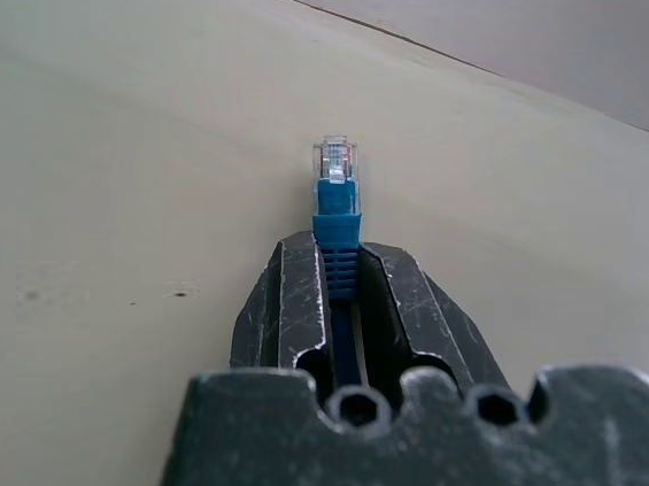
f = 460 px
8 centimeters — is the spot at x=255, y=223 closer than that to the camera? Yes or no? No.
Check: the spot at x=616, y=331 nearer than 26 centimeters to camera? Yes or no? Yes.
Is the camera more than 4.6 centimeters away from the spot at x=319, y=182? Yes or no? Yes.
